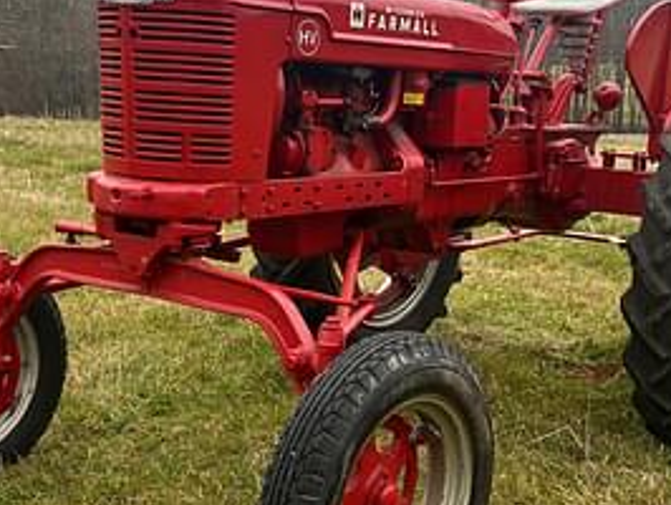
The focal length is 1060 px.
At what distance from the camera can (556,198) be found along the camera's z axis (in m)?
4.38

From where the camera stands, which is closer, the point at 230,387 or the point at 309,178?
the point at 309,178

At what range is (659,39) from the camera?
165 inches

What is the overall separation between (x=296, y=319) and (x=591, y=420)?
1762 millimetres

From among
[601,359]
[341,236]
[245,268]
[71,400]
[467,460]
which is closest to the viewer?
[467,460]

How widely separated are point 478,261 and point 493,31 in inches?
147

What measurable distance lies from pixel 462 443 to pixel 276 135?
1002 millimetres

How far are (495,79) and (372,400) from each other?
1.87m

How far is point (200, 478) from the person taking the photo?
3.51m

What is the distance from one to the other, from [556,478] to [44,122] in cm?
1785

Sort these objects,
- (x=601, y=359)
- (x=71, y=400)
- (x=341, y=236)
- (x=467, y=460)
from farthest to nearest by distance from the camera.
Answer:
(x=601, y=359) → (x=71, y=400) → (x=341, y=236) → (x=467, y=460)

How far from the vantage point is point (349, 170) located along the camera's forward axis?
10.7ft

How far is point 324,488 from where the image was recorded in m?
2.37

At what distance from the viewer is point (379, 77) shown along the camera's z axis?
338 centimetres

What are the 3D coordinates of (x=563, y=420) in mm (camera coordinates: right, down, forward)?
(904, 662, 4136)

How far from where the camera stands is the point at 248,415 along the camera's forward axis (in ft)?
13.4

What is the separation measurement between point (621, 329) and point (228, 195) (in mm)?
3332

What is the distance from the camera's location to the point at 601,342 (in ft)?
17.4

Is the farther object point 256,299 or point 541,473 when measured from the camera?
point 541,473

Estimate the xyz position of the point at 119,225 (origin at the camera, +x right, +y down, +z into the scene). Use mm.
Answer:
(-604, -76, 3057)

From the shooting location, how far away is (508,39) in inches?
151

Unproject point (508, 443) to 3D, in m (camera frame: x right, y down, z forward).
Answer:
(0.64, 0.70, 3.88)

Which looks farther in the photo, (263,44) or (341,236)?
(341,236)
